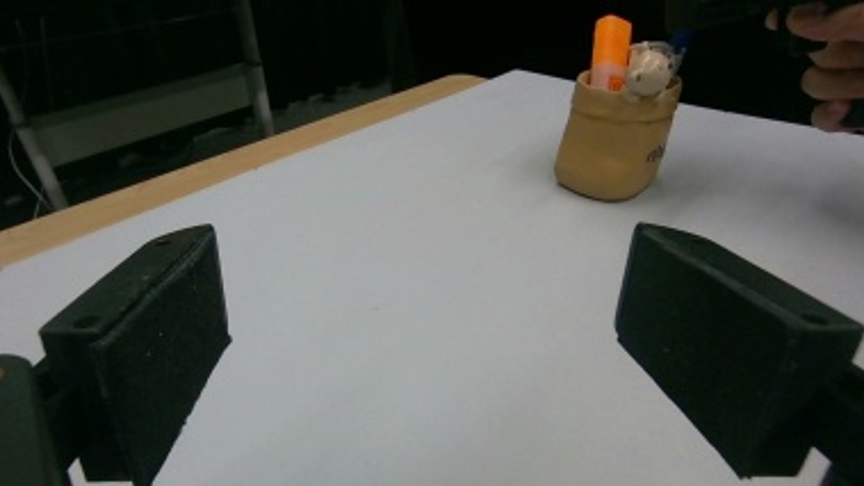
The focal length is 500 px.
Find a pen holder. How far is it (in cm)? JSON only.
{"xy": [616, 128], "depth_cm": 33.9}
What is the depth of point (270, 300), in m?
0.293
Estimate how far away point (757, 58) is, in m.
0.693
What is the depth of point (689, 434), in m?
0.209
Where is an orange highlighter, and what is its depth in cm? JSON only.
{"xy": [614, 28], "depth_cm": 36.2}
